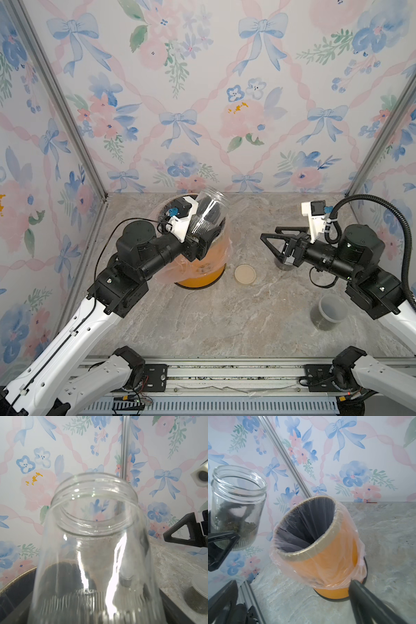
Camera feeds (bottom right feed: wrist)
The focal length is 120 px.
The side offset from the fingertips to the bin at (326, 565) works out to 7.2 cm to the right.
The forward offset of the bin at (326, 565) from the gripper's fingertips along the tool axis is 15.0 cm.
